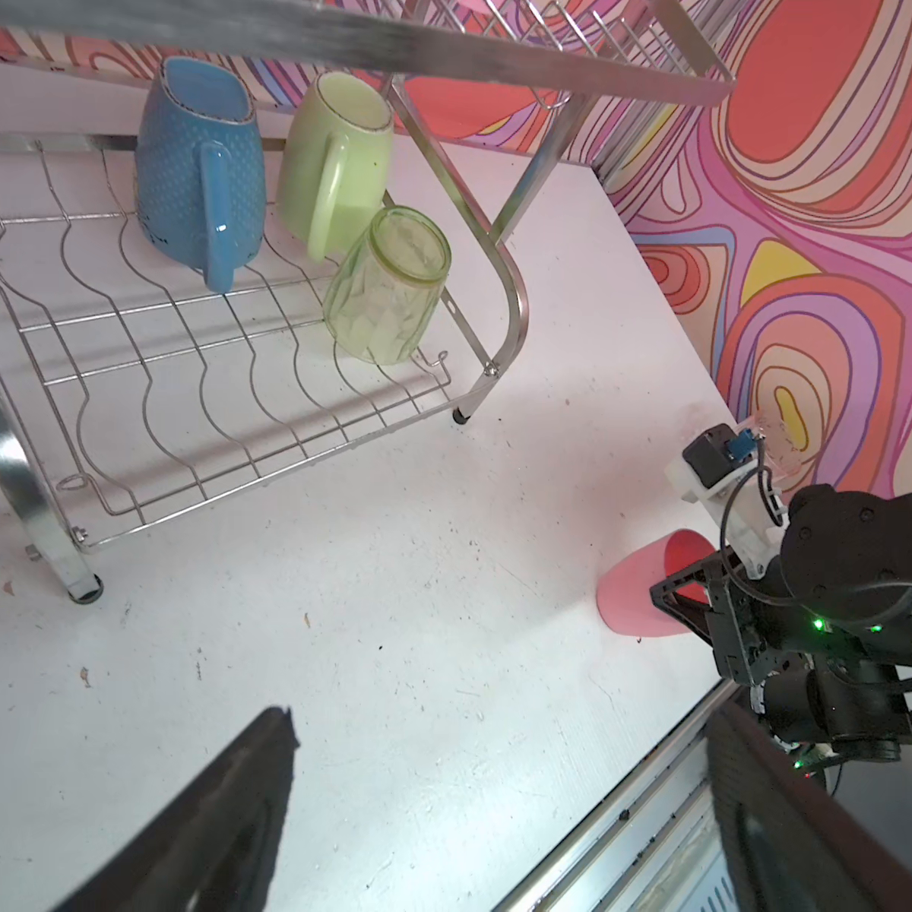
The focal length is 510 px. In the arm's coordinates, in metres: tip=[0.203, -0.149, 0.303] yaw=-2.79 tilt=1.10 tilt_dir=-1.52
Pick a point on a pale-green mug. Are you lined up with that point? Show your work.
Pale-green mug: pixel (330, 157)
Going straight down, the gripper lands at: (253, 774)
Error right in the image ≈ -0.051 m, ignoring height (the point only appears right of the landing spot because of the viewpoint)
Error up in the image ≈ 0.352 m
Image right, in the arm's axes = (cos(yaw), sin(yaw)) = (cos(-2.79), sin(-2.79)) = (-0.939, -0.344)
Image up, in the arm's axes = (-sin(yaw), cos(yaw)) = (0.344, -0.939)
Move = error right × image right + error up × image up = -0.051 × (-0.939, -0.344) + 0.352 × (0.344, -0.939) = (0.169, -0.313) m
New position = tip + move = (0.203, -0.149) + (0.169, -0.313) = (0.372, -0.462) m
Distance to move = √(0.169² + (-0.313)²) = 0.356 m
Lined up (within 0.02 m)? 0.356 ≥ 0.02, so no
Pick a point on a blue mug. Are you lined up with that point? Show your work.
Blue mug: pixel (197, 180)
Going straight down, the gripper lands at: (253, 774)
Error right in the image ≈ -0.119 m
Error up in the image ≈ 0.291 m
Image right, in the arm's axes = (cos(yaw), sin(yaw)) = (cos(-2.79), sin(-2.79)) = (-0.939, -0.344)
Image up, in the arm's axes = (-sin(yaw), cos(yaw)) = (0.344, -0.939)
Move = error right × image right + error up × image up = -0.119 × (-0.939, -0.344) + 0.291 × (0.344, -0.939) = (0.212, -0.232) m
New position = tip + move = (0.203, -0.149) + (0.212, -0.232) = (0.415, -0.381) m
Distance to move = √(0.212² + (-0.232)²) = 0.314 m
Lined up (within 0.02 m)? 0.314 ≥ 0.02, so no
